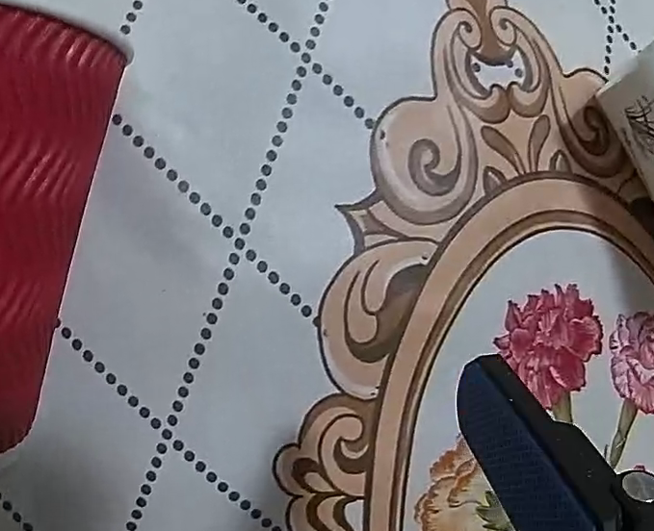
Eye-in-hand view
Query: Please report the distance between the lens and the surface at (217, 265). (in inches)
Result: 7.1
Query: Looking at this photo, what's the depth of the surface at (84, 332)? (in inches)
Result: 6.7
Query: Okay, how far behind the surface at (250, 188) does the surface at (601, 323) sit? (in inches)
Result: 1.2
